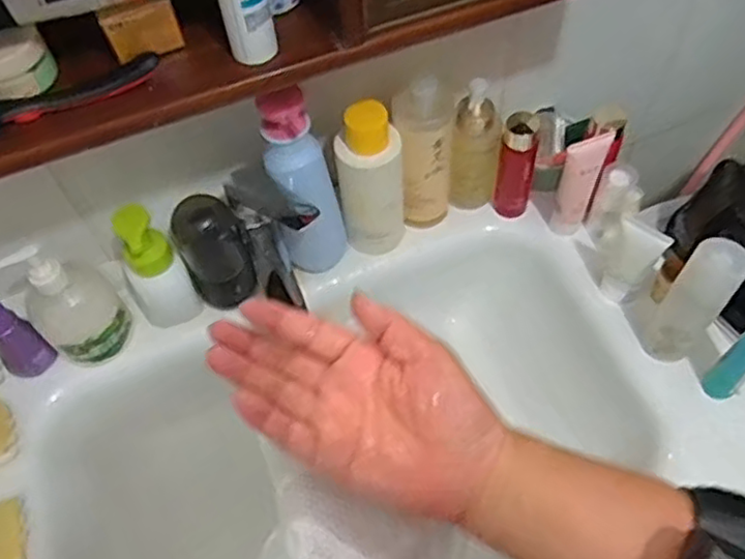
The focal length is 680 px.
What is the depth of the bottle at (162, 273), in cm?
70.0
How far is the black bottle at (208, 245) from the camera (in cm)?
69.7
